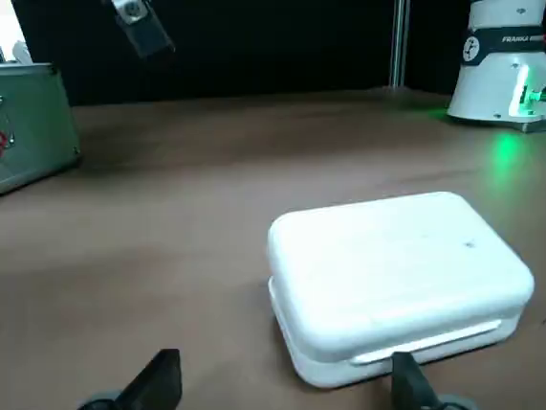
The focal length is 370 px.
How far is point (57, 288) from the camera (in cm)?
22.5
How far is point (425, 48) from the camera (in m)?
1.130
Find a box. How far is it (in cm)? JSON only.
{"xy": [379, 278], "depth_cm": 15.0}
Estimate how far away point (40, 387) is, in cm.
15.8
